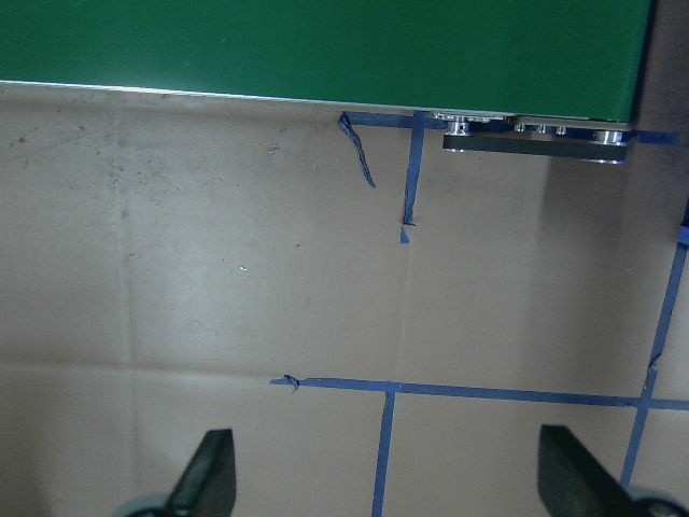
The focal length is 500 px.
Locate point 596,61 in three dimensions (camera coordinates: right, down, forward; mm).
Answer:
(165, -130, 329)

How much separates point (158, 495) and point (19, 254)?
27.0 cm

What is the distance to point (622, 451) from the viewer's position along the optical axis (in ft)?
1.579

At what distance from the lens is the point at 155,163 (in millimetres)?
420

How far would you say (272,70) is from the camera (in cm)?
33.3

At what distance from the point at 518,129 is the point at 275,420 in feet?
1.100

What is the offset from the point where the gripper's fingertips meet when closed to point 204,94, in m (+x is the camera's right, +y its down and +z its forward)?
(-0.107, -0.168, 0.175)

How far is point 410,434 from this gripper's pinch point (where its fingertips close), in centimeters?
34.3

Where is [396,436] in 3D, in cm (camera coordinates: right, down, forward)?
(4.8, 17.1, 48.1)

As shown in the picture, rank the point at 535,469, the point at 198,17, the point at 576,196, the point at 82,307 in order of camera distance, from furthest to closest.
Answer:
the point at 535,469
the point at 82,307
the point at 576,196
the point at 198,17

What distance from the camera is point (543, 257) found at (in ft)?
1.427

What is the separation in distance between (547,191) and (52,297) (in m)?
0.446

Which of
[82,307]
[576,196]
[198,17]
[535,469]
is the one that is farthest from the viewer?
[535,469]

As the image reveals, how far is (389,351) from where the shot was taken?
0.459m

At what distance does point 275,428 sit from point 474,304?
222 millimetres

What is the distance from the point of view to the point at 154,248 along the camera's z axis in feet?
1.440

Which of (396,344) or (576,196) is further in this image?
(396,344)

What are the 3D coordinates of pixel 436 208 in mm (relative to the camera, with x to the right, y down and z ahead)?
(76, -43, 426)

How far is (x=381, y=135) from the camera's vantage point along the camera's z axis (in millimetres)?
411

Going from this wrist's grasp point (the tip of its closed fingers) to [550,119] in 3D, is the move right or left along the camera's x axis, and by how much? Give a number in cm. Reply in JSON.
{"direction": "right", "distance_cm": 12.4}

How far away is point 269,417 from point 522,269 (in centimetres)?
27.1

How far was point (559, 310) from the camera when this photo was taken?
44.7 cm

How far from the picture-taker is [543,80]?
0.332m

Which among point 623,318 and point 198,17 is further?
point 623,318

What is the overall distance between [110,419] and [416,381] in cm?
29.6

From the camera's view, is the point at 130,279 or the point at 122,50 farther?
the point at 130,279

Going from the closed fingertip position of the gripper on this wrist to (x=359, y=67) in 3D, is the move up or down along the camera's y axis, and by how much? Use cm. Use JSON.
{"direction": "up", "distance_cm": 18.5}
